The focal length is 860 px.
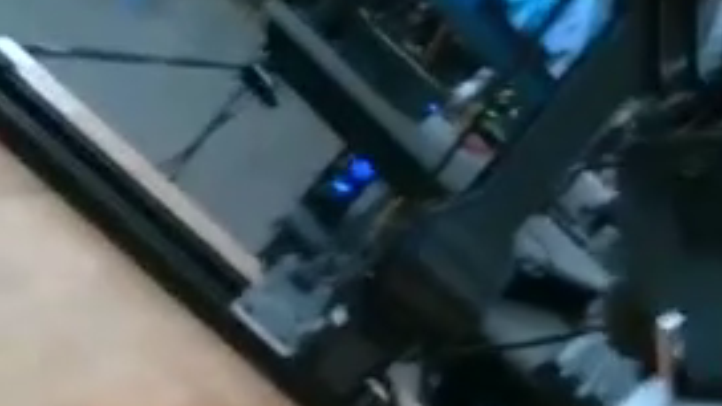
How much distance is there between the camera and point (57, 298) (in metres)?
0.471

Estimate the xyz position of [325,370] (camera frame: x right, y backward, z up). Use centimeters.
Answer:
(-2.5, -57.9, -11.5)

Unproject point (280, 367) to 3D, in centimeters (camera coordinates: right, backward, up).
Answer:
(-5.5, -57.4, -11.2)

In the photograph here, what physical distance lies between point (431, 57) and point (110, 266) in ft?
2.009

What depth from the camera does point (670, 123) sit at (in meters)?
0.218

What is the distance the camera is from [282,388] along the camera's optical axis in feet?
1.876

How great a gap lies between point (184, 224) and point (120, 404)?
8.90 inches

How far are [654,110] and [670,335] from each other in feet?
0.272

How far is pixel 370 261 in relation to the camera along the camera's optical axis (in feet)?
1.920

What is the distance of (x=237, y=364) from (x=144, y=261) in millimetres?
94

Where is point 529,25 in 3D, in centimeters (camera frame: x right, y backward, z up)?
(20.7, -109.7, 21.5)

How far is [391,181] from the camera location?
1.010 meters

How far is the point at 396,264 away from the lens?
56.3 centimetres

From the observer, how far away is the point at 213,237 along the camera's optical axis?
2.327 ft

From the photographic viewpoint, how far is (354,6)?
3.640ft

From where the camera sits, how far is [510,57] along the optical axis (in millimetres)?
1092

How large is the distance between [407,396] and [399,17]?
22.21 inches
